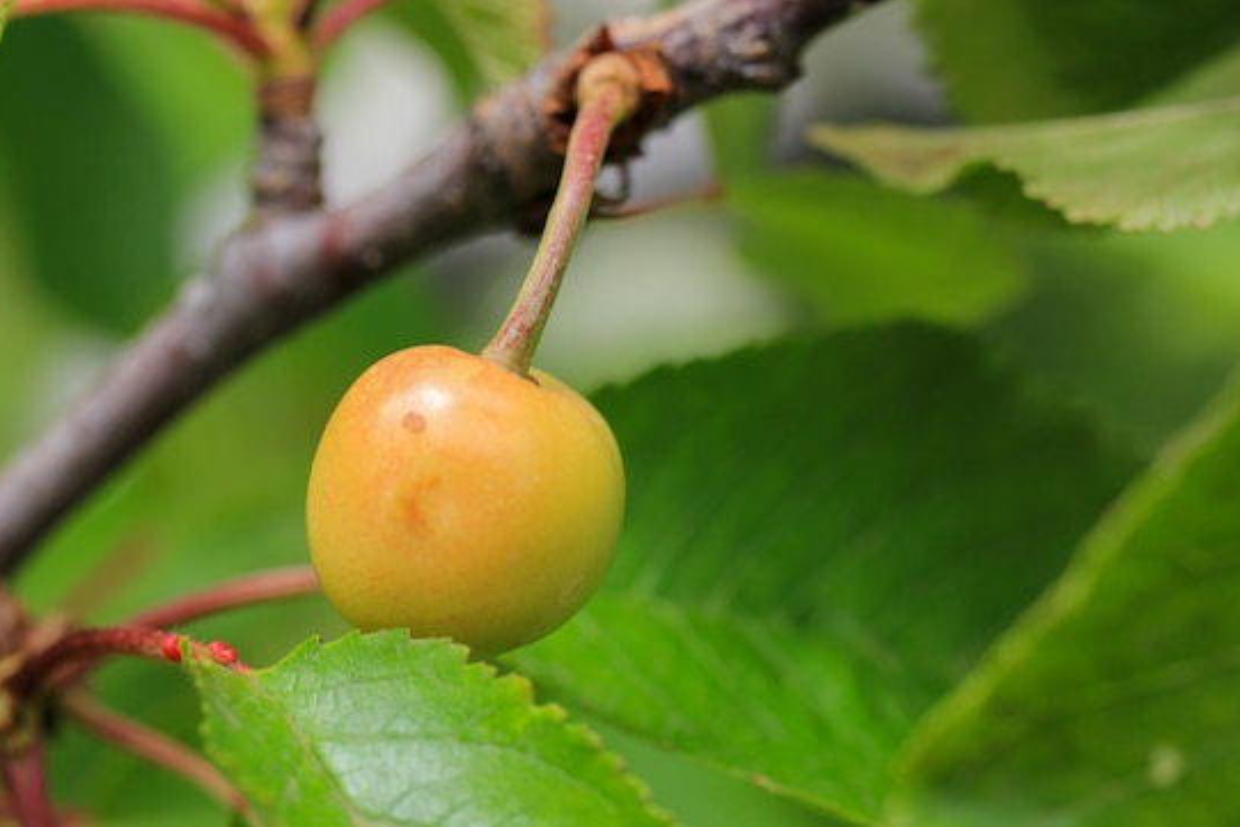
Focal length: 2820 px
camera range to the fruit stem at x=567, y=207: 7.5in
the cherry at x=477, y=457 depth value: 7.1in
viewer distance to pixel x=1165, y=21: 9.8in
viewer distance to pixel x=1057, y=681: 8.1in
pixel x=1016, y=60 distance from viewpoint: 10.3in
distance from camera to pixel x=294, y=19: 10.4in
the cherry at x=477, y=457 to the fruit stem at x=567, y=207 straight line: 0.8in
